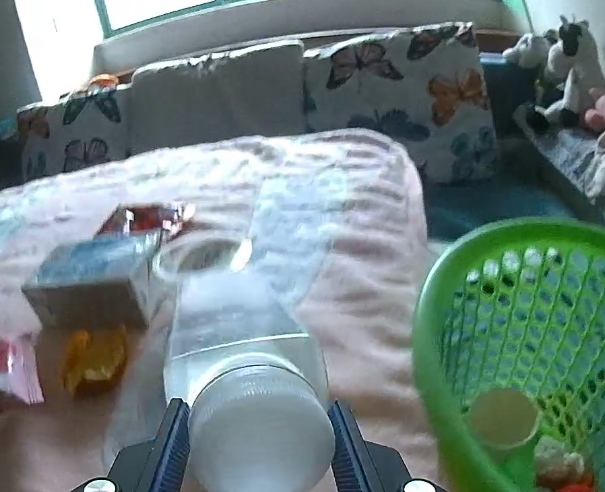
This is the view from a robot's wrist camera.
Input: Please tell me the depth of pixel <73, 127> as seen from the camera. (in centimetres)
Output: 124.0 cm
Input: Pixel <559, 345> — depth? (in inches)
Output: 13.3 in
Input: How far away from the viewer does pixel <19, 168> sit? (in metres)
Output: 1.385 m
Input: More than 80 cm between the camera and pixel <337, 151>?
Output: no
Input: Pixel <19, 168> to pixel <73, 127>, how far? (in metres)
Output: 0.390 m
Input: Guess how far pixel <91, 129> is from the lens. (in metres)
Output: 1.250 m
